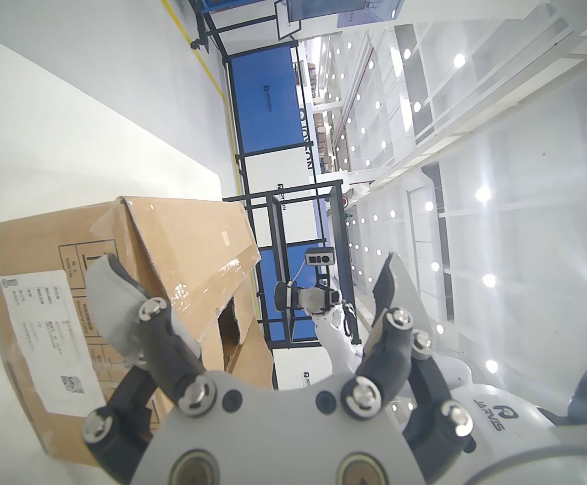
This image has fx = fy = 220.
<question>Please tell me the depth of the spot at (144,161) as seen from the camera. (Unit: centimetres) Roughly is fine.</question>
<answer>about 40 cm</answer>
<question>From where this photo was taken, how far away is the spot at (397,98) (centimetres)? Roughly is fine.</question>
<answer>about 448 cm</answer>
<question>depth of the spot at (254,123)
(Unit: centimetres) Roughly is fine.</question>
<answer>about 303 cm</answer>
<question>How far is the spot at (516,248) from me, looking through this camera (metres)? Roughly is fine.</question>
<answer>about 3.34 m</answer>
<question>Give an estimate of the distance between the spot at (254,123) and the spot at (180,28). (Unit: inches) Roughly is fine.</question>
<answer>about 53 in</answer>
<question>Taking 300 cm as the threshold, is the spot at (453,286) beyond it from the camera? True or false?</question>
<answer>true</answer>
